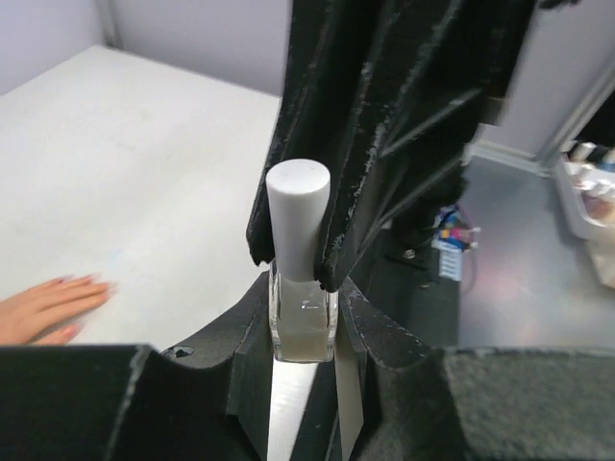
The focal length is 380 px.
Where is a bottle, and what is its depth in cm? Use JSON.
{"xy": [302, 309], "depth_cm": 11.7}
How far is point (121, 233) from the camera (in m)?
0.531
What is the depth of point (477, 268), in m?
0.585
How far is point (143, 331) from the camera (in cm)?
44.6
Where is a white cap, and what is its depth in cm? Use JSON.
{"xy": [298, 182], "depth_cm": 9.3}
